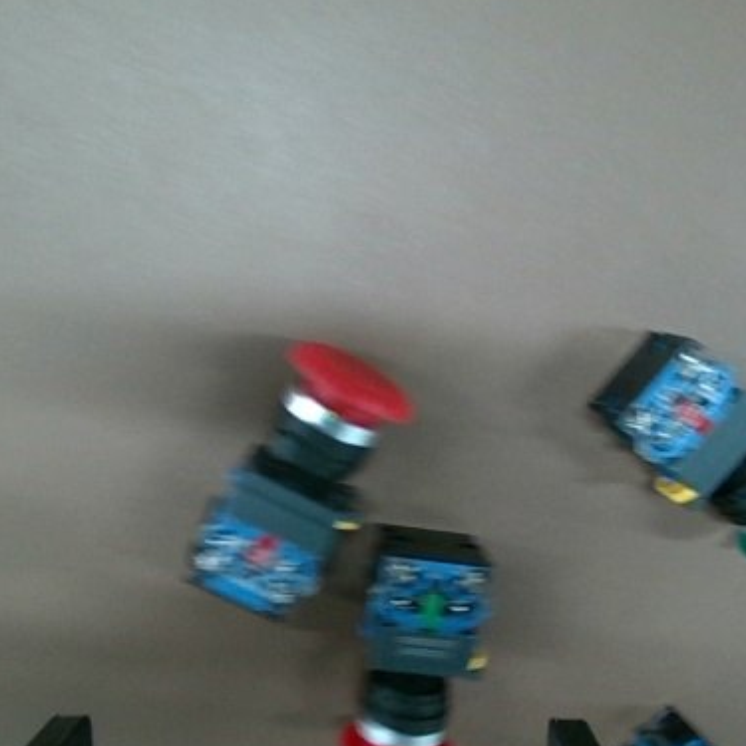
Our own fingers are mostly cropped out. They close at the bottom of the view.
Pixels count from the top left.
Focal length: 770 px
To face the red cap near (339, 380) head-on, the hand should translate 0.2 centimeters to the right and 7.5 centimeters up.
